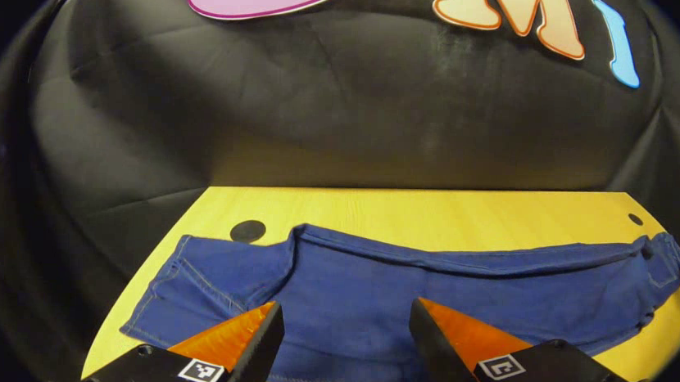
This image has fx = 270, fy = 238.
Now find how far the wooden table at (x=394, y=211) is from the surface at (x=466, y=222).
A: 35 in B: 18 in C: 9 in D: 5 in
D
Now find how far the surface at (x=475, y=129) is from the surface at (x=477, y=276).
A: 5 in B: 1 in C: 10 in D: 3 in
C
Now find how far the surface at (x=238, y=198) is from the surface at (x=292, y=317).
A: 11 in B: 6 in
A
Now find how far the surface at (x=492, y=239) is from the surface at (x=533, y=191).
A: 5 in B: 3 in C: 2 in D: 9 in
D
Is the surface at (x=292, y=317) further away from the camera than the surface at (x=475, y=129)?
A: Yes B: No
B
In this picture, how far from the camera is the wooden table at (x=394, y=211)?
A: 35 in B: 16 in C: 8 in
B
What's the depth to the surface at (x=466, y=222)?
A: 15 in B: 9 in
A
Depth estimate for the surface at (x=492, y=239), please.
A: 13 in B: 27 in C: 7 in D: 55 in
A
